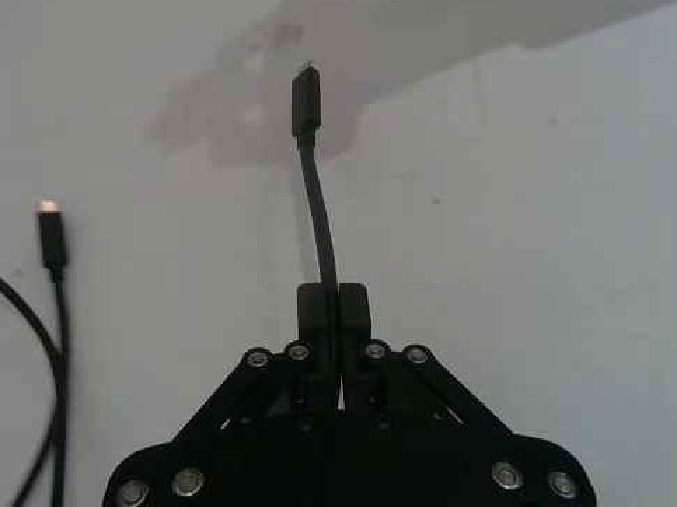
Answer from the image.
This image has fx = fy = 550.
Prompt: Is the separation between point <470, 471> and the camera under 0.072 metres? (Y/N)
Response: N

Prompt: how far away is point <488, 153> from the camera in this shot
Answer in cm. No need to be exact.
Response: 22 centimetres.

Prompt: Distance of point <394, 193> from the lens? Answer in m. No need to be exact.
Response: Roughly 0.22 metres from the viewpoint.

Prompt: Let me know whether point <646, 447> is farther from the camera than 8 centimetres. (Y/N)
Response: Y

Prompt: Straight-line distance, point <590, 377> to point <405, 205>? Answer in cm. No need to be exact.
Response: It's about 9 centimetres.

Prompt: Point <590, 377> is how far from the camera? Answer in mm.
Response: That's 178 millimetres.

